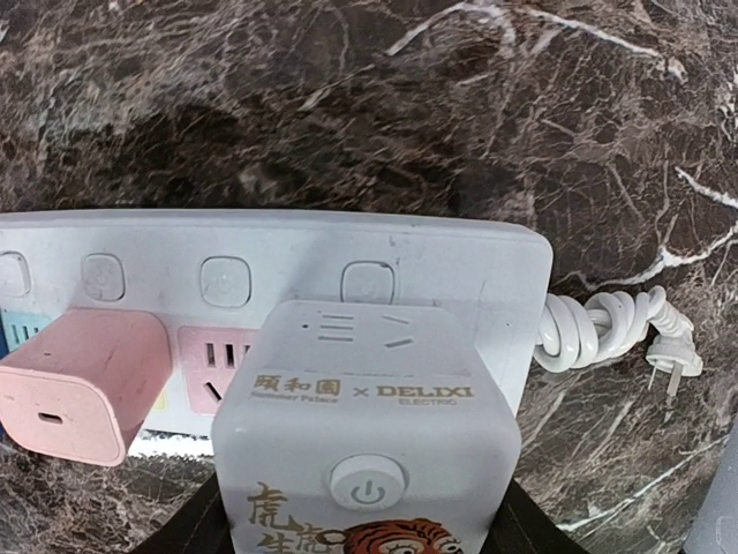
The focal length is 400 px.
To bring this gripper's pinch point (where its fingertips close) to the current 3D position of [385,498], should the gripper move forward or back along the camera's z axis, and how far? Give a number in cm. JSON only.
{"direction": "back", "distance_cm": 2.6}

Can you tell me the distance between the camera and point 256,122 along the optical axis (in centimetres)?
13.5

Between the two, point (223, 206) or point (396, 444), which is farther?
point (223, 206)

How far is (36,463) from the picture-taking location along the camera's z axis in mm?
157

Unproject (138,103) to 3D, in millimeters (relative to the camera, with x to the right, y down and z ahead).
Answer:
(-86, -69, 129)

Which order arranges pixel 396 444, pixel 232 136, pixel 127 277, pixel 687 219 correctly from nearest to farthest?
pixel 396 444, pixel 127 277, pixel 232 136, pixel 687 219

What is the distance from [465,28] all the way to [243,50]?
87 millimetres

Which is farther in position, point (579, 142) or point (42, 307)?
point (579, 142)

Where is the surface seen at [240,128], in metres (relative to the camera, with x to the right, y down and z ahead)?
(-0.044, -0.055, 0.135)

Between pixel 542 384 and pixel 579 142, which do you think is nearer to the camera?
pixel 579 142

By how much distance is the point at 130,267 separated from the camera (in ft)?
0.374

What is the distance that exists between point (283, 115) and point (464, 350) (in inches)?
4.05

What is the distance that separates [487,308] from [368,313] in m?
0.039

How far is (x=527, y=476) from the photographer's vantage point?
0.586ft

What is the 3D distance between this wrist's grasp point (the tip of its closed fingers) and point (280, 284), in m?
0.060

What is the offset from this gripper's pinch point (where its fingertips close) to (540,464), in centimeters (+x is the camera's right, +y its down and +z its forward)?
(9.6, 4.7, 8.4)

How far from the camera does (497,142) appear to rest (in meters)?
0.143

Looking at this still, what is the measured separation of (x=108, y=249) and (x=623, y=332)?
19.5 cm

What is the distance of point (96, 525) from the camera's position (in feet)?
0.549

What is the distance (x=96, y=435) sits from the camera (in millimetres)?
81

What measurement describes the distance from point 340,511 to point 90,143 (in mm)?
158

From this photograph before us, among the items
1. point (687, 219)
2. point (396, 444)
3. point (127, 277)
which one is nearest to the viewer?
point (396, 444)

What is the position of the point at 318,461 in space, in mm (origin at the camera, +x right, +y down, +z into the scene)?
(-7, 33, 66)

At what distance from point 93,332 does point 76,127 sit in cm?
9.1

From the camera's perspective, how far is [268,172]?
139mm

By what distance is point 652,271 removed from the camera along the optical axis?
0.161m

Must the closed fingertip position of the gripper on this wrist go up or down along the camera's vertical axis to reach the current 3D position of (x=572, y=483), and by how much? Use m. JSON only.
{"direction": "down", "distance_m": 0.066}
